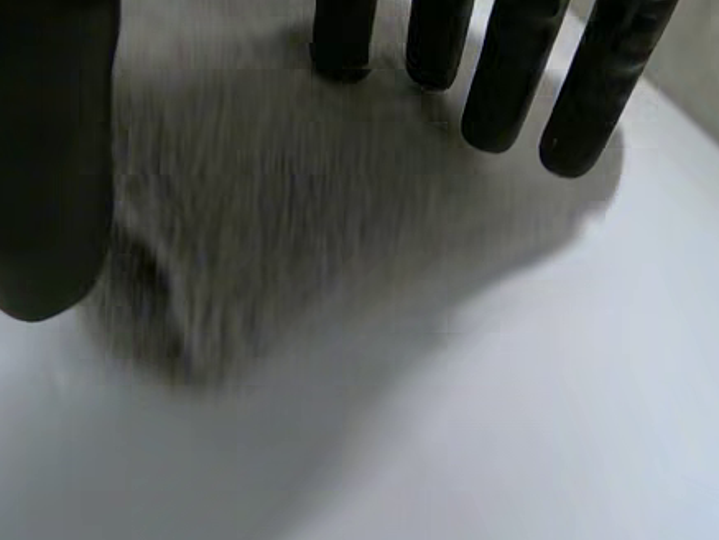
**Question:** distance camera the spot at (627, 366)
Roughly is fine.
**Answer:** Its depth is about 239 mm.

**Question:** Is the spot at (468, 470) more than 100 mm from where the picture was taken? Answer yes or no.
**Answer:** Yes.

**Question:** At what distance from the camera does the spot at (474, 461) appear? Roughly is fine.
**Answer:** 176 mm or so.

